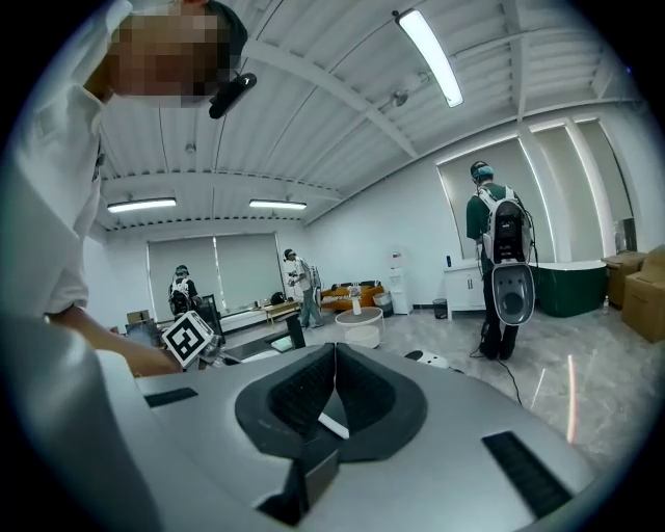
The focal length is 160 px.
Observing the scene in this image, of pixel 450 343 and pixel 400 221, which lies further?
pixel 400 221

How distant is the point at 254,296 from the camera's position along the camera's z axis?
411.9 centimetres

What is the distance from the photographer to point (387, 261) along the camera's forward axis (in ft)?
10.893

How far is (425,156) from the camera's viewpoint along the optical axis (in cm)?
237.8

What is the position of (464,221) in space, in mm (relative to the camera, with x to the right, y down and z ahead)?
(2207, -733, 2174)

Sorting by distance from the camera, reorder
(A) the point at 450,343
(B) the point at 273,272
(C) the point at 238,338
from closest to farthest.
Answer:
(A) the point at 450,343, (C) the point at 238,338, (B) the point at 273,272

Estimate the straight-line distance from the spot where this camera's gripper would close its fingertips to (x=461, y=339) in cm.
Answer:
219.3

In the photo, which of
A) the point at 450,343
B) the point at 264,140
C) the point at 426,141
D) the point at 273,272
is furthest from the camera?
the point at 273,272

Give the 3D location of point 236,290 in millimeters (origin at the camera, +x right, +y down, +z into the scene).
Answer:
(-2689, 696, 3830)

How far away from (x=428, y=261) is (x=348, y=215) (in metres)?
2.222

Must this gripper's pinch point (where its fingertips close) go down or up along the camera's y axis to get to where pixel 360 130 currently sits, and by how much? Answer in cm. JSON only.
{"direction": "up", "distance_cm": 199.1}

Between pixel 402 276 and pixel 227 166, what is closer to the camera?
pixel 227 166

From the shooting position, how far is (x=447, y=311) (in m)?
2.102

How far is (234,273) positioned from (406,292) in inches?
166.22

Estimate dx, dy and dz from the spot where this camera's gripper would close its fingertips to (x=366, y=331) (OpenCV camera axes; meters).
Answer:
(0.403, 0.805, 1.786)

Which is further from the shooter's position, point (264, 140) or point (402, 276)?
point (402, 276)

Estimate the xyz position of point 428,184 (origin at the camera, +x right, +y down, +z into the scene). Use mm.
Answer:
(1721, -1486, 2460)

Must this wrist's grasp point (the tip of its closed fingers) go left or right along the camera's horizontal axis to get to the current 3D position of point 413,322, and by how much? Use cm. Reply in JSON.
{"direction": "right", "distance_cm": 127.8}

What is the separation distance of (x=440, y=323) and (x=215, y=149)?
401.6cm

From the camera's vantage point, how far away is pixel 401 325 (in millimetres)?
2330

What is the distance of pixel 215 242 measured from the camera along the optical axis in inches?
139.75

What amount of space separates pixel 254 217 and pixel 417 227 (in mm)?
4167

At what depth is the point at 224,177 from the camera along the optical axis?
2.031 metres

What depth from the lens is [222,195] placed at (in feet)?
8.619

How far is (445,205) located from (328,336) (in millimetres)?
3071

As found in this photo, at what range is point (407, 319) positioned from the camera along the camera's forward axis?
2.498 m

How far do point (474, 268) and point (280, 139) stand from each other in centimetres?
314.0
